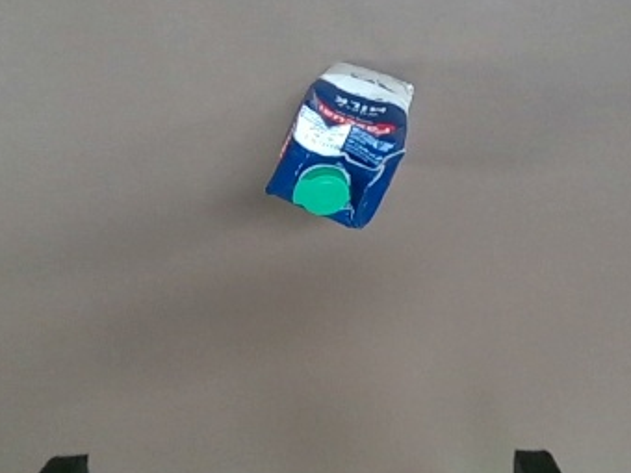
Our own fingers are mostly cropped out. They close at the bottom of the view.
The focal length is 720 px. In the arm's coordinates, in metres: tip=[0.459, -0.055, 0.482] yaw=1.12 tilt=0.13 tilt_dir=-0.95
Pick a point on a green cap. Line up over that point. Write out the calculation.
Green cap: pixel (321, 186)
Spot straight below the gripper: (356, 190)
Error right in the image ≈ -0.021 m
Error up in the image ≈ 0.004 m
Image right, in the arm's axes = (cos(yaw), sin(yaw)) = (cos(1.12), sin(1.12)) = (0.436, 0.900)
Image up, in the arm's axes = (-sin(yaw), cos(yaw)) = (-0.900, 0.436)
Move = error right × image right + error up × image up = -0.021 × (0.436, 0.900) + 0.004 × (-0.900, 0.436) = (-0.013, -0.017) m
Target = tip + move = (0.459, -0.055) + (-0.013, -0.017) = (0.446, -0.072) m
Distance to move = √((-0.013)² + (-0.017)²) = 0.021 m
Lined up to begin with (within 0.02 m)? 0.021 ≥ 0.02, so no
